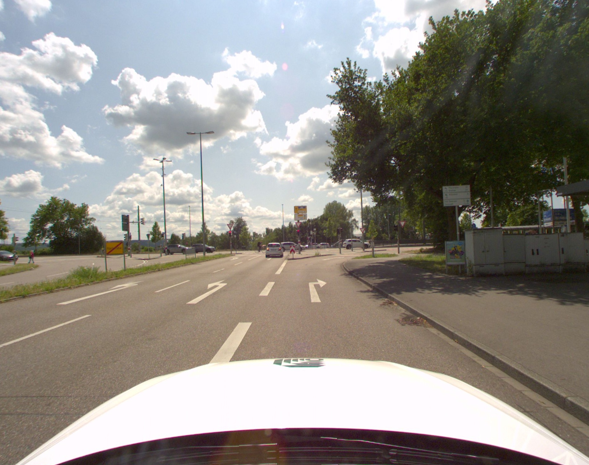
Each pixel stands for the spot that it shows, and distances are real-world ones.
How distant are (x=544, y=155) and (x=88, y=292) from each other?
18108mm

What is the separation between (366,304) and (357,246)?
143 ft

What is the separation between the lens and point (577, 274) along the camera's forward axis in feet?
31.8

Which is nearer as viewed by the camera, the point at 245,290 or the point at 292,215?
the point at 245,290

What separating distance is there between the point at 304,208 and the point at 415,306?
34.2 meters

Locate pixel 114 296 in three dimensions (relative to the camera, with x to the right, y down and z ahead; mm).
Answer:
(-5226, 1840, 8860)

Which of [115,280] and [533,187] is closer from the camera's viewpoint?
[115,280]

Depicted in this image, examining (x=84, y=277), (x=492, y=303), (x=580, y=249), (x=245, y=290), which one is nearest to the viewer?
(x=492, y=303)

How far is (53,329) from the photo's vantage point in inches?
213

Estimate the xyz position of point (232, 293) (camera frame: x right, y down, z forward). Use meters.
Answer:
(-1.87, 1.83, 9.20)

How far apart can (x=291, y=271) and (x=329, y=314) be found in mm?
9491

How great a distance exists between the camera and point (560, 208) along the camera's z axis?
3938cm

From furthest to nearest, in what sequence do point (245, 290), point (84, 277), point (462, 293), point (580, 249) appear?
1. point (84, 277)
2. point (580, 249)
3. point (245, 290)
4. point (462, 293)

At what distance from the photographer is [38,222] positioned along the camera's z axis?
7319cm

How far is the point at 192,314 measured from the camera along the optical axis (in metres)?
6.44

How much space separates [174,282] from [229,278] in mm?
2225

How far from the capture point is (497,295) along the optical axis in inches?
280

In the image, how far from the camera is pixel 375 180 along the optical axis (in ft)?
46.0

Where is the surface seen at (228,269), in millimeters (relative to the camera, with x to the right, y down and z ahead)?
(-3740, 2117, 17373)

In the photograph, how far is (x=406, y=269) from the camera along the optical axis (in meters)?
13.6

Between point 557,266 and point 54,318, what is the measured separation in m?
14.6

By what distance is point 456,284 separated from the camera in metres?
8.87
